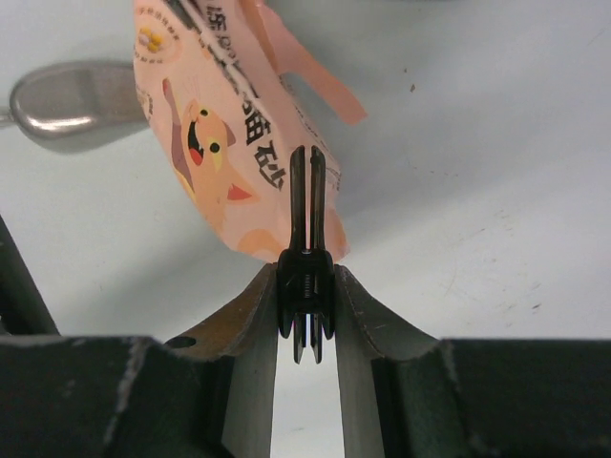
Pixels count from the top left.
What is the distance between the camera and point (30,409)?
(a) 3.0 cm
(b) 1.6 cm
(a)
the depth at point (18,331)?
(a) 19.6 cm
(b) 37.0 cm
(b)
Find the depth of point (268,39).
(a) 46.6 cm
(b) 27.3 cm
(b)
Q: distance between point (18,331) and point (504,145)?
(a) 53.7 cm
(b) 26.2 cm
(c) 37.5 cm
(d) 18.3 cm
(a)
